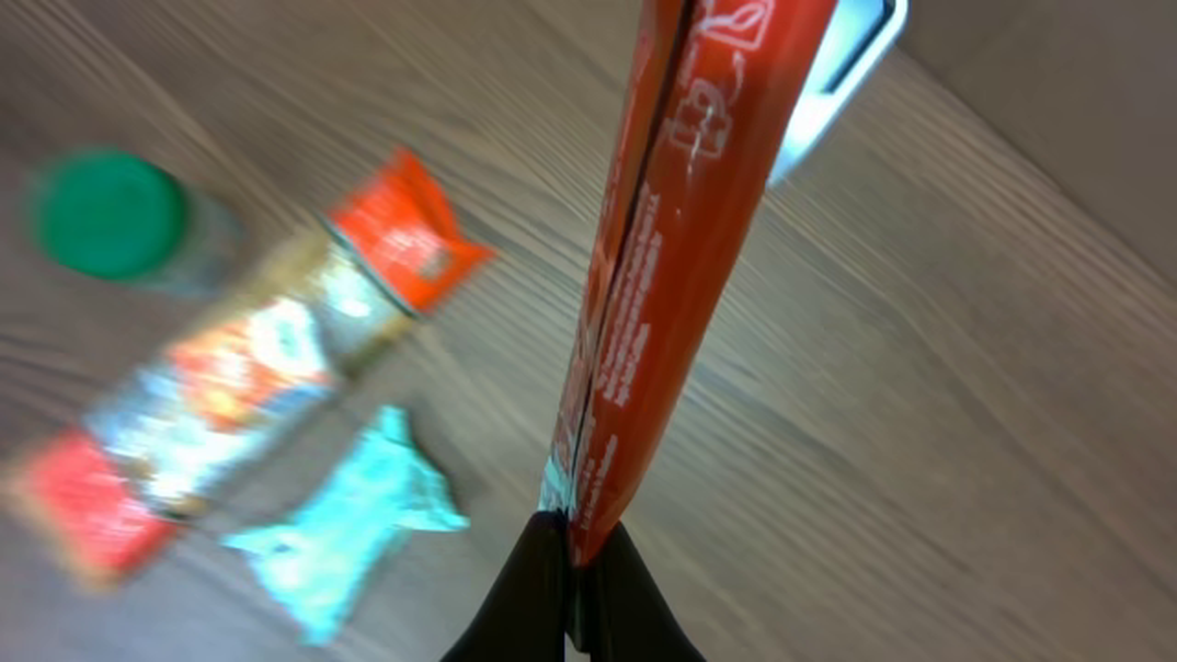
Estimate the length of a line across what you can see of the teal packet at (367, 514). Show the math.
Physical size ≈ 11.7 cm
Edges: (272, 593), (429, 464)
Size in pixels = √((429 - 272)² + (593 - 464)²) = 203 px
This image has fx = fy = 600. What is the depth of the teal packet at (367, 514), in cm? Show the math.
Distance from the camera = focal length × physical size / size in pixels = 600 × 11.7 / 203 = 34.6 cm
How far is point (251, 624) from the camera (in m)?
0.362
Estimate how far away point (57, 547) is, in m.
0.342
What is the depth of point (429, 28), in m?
0.401
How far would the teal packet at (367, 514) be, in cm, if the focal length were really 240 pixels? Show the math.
Distance from the camera = focal length × physical size / size in pixels = 240 × 11.7 / 203 = 13.8 cm
